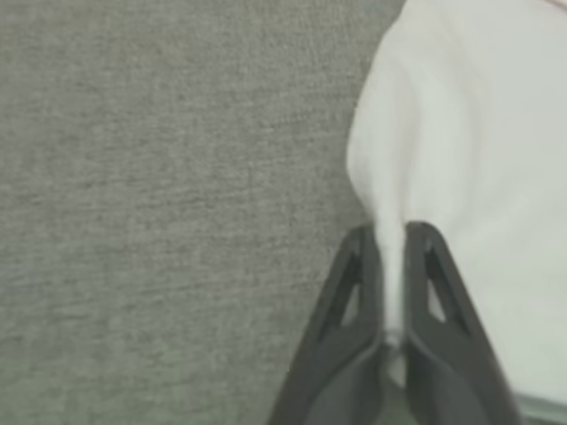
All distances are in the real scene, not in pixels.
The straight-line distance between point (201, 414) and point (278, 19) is 97 millimetres.
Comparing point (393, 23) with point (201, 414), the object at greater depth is point (393, 23).
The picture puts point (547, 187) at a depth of 119 millimetres.
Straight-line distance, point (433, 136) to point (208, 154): 47 millimetres.
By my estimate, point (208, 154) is 137 millimetres from the camera.
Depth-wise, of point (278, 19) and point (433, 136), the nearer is point (433, 136).
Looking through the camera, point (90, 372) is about 115 millimetres away.
